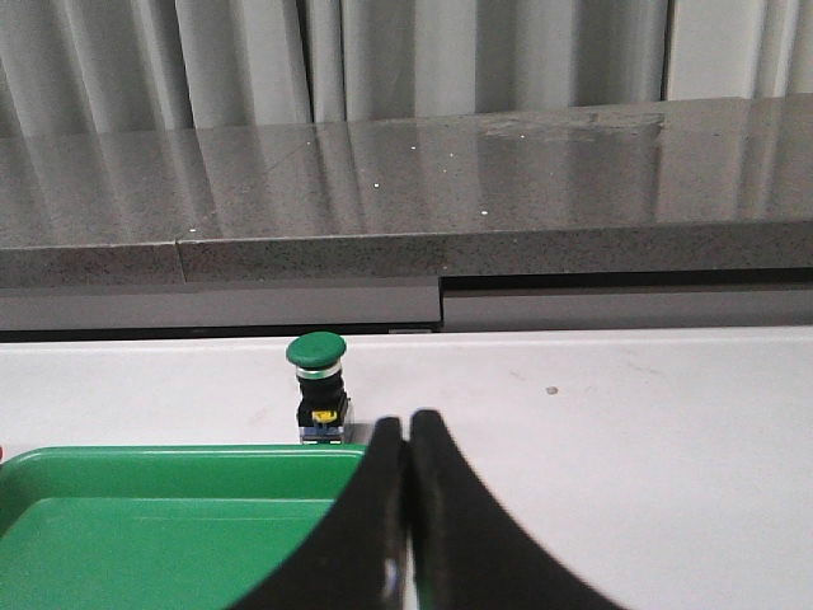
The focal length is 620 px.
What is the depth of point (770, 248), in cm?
49.4
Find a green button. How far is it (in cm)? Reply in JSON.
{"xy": [314, 350], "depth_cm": 39.6}
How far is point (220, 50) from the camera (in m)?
0.982
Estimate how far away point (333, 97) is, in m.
0.993
